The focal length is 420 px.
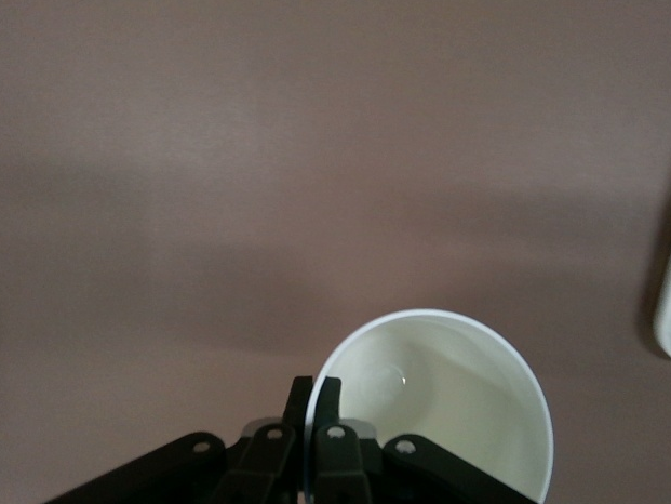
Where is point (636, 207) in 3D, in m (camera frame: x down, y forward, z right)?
(-0.031, 0.284, 0.208)

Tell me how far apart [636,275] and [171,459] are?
1.048 ft

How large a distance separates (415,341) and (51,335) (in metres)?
0.306

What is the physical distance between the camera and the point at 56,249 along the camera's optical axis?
327 mm

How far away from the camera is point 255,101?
29.4 centimetres

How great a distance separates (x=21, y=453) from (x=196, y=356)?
0.622ft

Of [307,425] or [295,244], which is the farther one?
[295,244]

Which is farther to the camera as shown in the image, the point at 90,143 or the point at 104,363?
the point at 104,363

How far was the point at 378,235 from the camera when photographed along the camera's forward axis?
0.995 feet

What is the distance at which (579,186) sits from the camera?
0.936 ft

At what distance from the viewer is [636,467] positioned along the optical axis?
0.318m

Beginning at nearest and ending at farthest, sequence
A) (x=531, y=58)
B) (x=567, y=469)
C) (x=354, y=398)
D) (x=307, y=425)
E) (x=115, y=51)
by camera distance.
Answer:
(x=307, y=425) → (x=354, y=398) → (x=531, y=58) → (x=115, y=51) → (x=567, y=469)

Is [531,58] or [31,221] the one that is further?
[31,221]

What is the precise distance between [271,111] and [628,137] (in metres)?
0.243

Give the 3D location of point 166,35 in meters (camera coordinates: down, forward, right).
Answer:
(-0.150, 0.291, -0.117)

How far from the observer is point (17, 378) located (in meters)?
0.350

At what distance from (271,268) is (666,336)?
0.285 meters

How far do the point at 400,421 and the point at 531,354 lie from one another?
0.159 m

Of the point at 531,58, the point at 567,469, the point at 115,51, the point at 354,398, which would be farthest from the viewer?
the point at 567,469

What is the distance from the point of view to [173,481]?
99 millimetres

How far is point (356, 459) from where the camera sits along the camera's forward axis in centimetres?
10.4

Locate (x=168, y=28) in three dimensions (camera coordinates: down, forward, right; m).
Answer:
(-0.154, 0.290, -0.116)

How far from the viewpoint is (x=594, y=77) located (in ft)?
0.894
